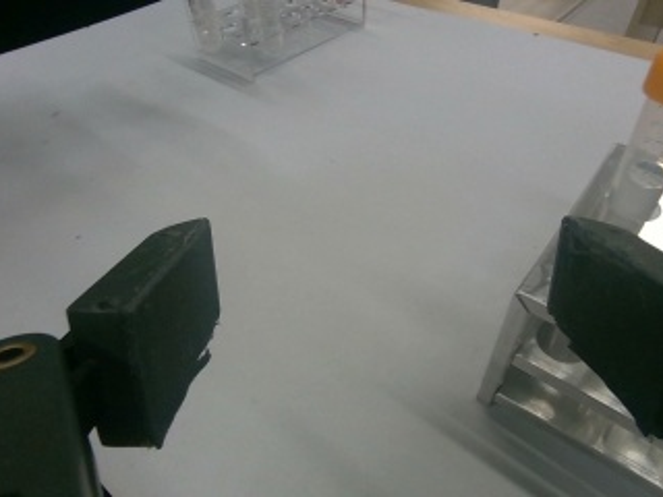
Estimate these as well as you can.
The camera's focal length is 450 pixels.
- Give me the depth of the spot at (226, 241). (Unit: mm)
- 261 millimeters
- Give me the depth of the spot at (357, 216). (Unit: mm)
- 270 millimeters
- Give me the depth of the spot at (434, 154). (Unit: mm)
- 308 millimeters
- Give me the depth of the spot at (173, 448). (Unit: mm)
- 183 millimeters
- Give me the depth of the spot at (88, 322). (Unit: mm)
- 67 millimeters
